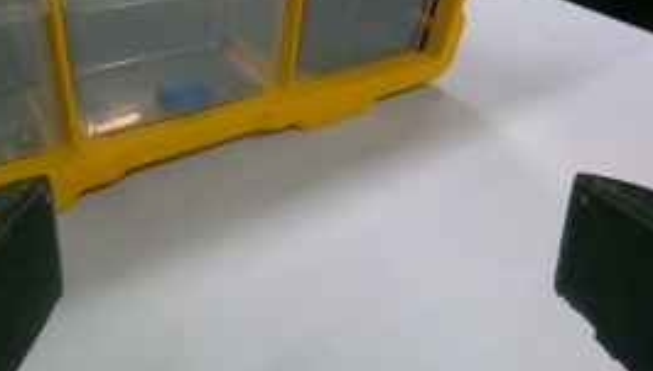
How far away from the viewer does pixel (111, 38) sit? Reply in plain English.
Close to 217 mm.

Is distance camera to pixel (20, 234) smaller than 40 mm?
No

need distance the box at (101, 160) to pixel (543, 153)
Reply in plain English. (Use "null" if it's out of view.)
About 256 mm, straight-line.

